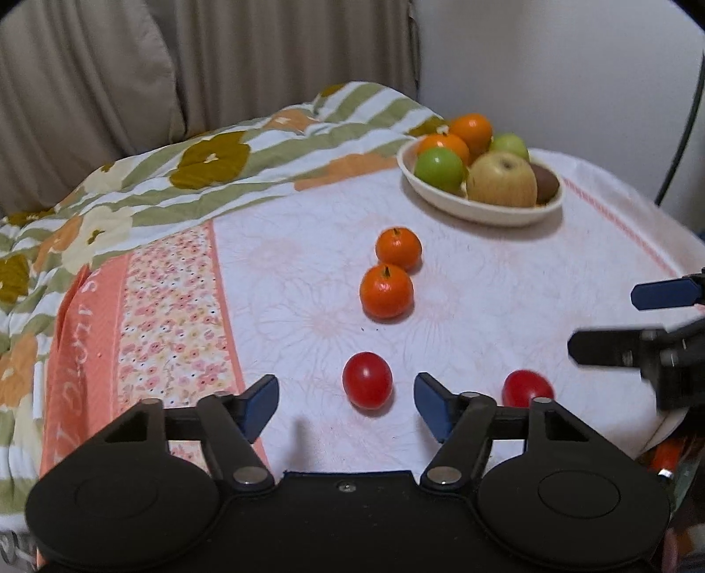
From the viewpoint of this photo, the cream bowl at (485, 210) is 0.269 metres away.
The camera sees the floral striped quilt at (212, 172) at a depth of 0.811 metres.
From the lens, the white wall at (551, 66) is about 0.639 metres away.
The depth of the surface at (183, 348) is 0.233 metres.
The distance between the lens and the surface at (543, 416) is 0.080 metres.
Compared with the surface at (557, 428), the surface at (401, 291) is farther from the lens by 0.147 metres.
